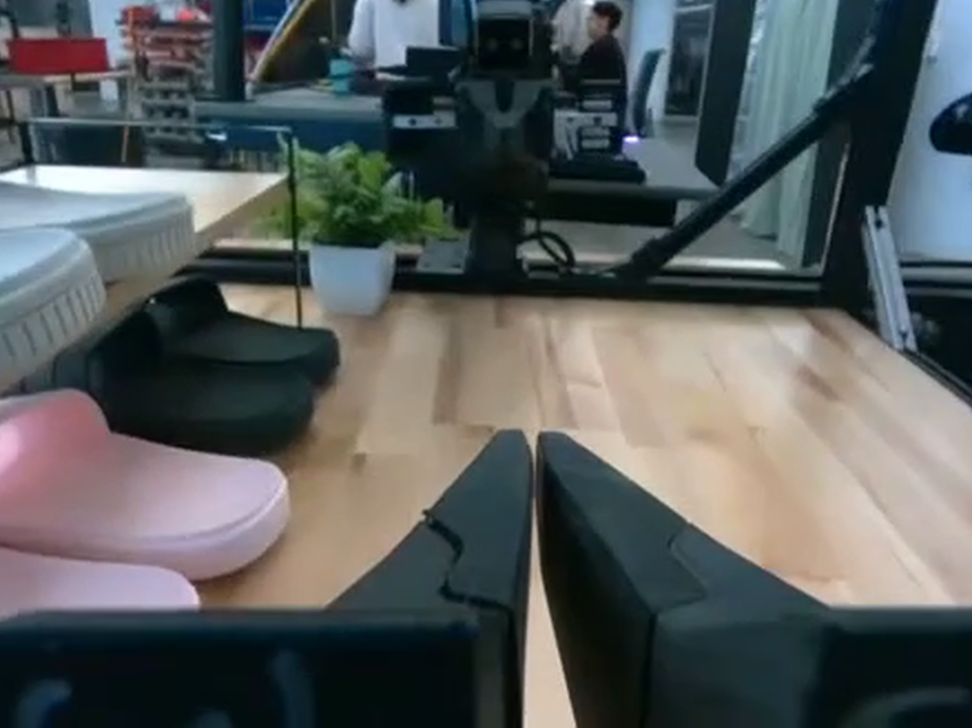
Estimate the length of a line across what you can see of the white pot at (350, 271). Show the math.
Physical size: about 6.6 cm
Edges: (353, 248), (353, 315)
Apparent size = 315 - 248 = 67 px
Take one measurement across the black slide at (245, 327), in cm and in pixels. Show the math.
Physical size: about 15.3 cm
Edges: (147, 307), (337, 346)
Apparent size = sqrt((337 - 147)^2 + (346 - 307)^2) = 194 px
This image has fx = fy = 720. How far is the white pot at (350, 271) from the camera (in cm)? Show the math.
Depth = focal length * physical size / apparent size = 720 * 6.6 / 67 = 70.9 cm
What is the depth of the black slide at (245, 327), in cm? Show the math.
Depth = focal length * physical size / apparent size = 720 * 15.3 / 194 = 56.8 cm
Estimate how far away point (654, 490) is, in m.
0.446
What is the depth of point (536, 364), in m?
0.614
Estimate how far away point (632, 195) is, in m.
1.028
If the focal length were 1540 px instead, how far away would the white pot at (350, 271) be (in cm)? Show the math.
Depth = focal length * physical size / apparent size = 1540 * 6.6 / 67 = 151.7 cm
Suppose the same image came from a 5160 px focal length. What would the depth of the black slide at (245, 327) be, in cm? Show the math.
Depth = focal length * physical size / apparent size = 5160 * 15.3 / 194 = 406.9 cm
